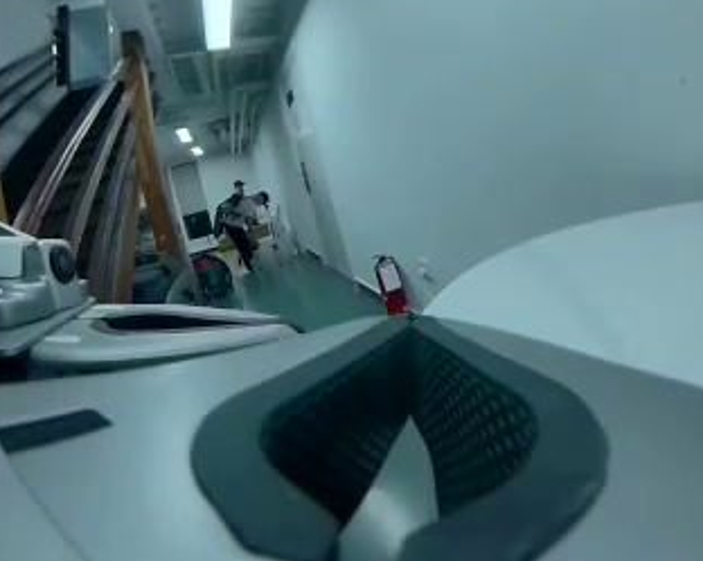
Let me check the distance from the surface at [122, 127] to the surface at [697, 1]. 254 centimeters.
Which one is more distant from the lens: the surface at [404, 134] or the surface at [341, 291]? The surface at [341, 291].
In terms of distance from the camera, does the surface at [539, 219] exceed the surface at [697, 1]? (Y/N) Y.
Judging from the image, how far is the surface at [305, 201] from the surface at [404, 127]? 286 centimeters.
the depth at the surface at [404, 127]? 132 centimeters.
